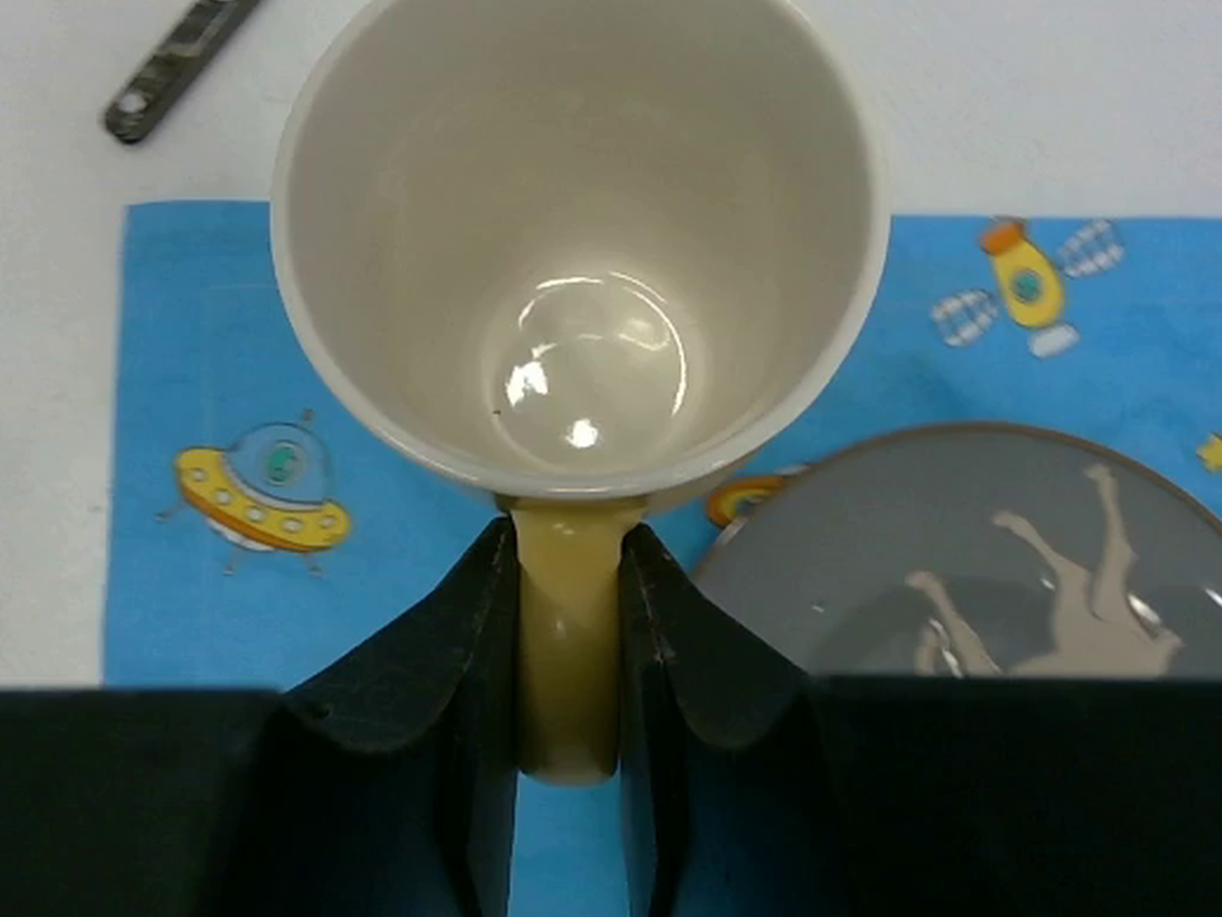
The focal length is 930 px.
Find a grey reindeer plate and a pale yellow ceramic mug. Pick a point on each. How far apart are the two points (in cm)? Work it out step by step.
Grey reindeer plate: at (976, 551), depth ~ 28.1 cm
Pale yellow ceramic mug: at (583, 224), depth ~ 16.4 cm
Difference across the image ~ 14.4 cm
Depth difference = 28.1 - 16.4 = 11.7 cm
Straight-line distance = sqrt(difference across the image**2 + depth difference**2) = sqrt(14.4**2 + 11.7**2) = 18.6 cm
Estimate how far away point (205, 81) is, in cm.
29.3
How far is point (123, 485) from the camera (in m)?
0.28
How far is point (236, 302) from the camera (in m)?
0.29
